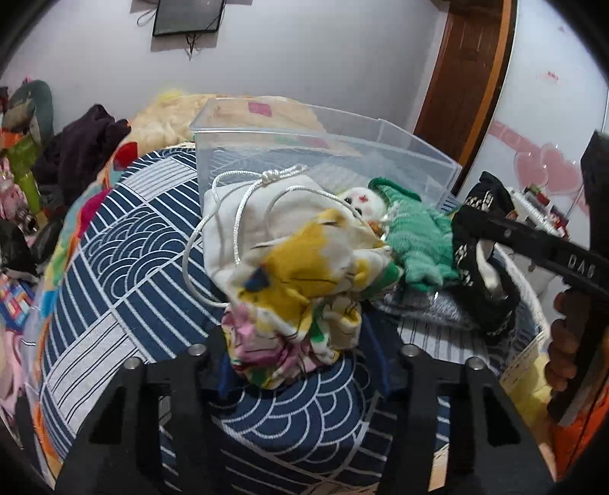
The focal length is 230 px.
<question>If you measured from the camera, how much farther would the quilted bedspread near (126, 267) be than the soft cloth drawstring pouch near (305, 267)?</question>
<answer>around 0.038 m</answer>
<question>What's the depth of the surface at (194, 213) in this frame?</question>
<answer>around 0.172 m</answer>
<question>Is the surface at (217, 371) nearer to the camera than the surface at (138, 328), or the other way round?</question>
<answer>the surface at (217, 371)</answer>
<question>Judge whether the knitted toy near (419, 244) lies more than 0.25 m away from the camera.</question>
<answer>no</answer>
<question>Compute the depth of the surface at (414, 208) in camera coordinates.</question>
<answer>around 0.139 m</answer>
